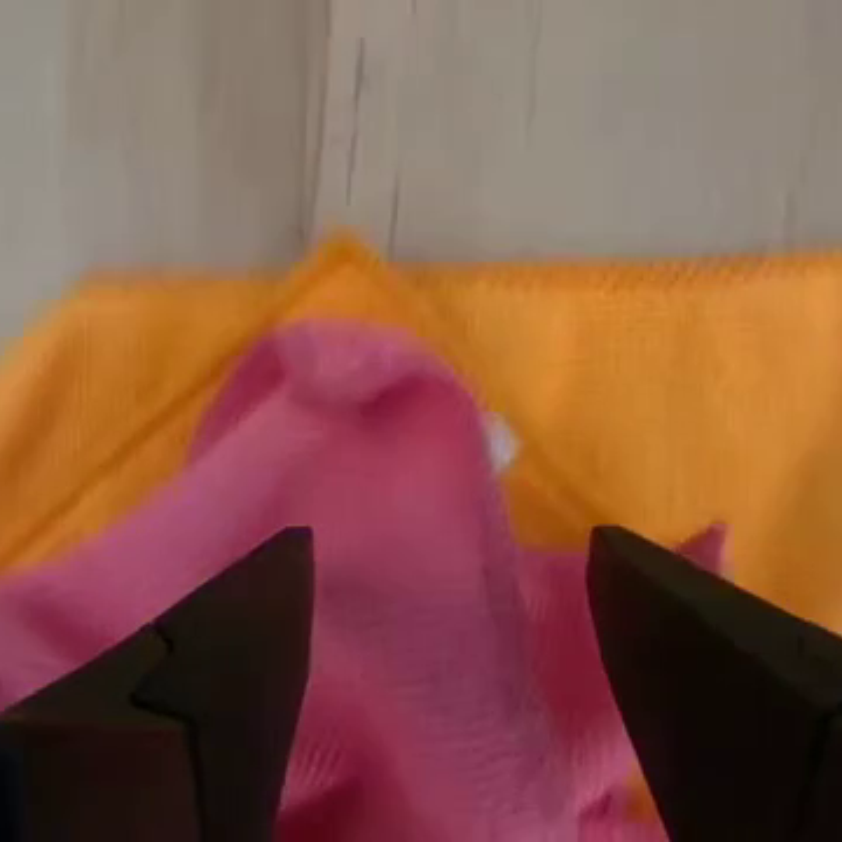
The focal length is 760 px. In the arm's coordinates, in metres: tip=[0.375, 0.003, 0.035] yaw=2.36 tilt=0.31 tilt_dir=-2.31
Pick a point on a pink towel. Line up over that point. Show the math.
Pink towel: at (349, 611)
Where the gripper would land: (466, 549)
Error right in the image ≈ -0.017 m
Error up in the image ≈ -0.008 m
Image right, in the arm's axes = (cos(yaw), sin(yaw)) = (cos(2.36), sin(2.36)) = (-0.710, 0.704)
Image up, in the arm's axes = (-sin(yaw), cos(yaw)) = (-0.704, -0.710)
Move = error right * image right + error up * image up = -0.017 * (-0.710, 0.704) + (-0.008) * (-0.704, -0.710) = (0.018, -0.006) m
New position = tip + move = (0.375, 0.003) + (0.018, -0.006) = (0.393, -0.003) m
Distance to move = sqrt(0.018^2 + (-0.006)^2) = 0.019 m
Lined up already (within 0.02 m)? 0.019 < 0.02, so yes
